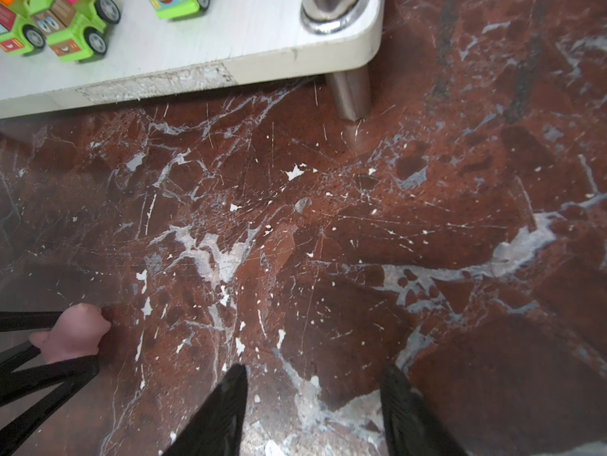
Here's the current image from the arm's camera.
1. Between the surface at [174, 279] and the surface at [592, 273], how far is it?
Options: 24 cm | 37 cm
24 cm
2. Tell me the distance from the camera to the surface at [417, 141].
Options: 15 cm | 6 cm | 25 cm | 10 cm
15 cm
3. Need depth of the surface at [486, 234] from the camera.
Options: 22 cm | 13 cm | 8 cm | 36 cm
13 cm
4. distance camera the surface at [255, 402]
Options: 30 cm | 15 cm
15 cm
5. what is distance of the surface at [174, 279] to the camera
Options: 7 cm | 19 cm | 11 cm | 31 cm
19 cm
